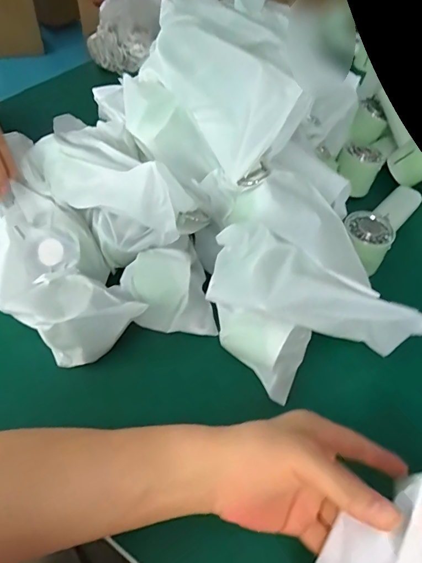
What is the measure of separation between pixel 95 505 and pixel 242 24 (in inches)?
19.92

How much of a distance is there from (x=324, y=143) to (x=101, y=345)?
42.0cm

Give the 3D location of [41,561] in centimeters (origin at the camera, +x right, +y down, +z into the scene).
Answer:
(-18.1, 30.0, 43.9)

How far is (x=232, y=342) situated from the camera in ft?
1.390

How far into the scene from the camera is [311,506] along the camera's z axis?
0.314m

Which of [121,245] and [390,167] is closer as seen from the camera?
[121,245]

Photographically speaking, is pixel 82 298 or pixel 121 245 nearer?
pixel 82 298

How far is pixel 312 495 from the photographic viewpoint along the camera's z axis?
0.313 m

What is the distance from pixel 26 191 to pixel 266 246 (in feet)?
0.953

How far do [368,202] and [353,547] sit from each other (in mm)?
473

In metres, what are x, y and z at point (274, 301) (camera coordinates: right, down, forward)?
(0.060, 0.019, 0.390)

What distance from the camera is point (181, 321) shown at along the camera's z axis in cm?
46.1

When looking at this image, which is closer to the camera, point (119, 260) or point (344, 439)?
point (344, 439)

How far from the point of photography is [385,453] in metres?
0.350

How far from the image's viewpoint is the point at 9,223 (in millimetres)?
454

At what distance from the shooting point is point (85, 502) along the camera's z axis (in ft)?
0.946

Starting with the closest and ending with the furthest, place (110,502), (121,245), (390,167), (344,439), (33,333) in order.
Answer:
(110,502)
(344,439)
(121,245)
(390,167)
(33,333)

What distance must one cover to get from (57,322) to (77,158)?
0.179 m

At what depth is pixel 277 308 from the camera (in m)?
0.392

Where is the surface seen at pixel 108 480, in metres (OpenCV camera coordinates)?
(-0.074, 0.144, 0.296)

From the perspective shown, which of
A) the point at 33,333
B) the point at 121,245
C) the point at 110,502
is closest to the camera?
the point at 110,502

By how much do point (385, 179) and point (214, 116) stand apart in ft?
1.126

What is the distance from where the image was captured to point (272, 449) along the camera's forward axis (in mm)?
283
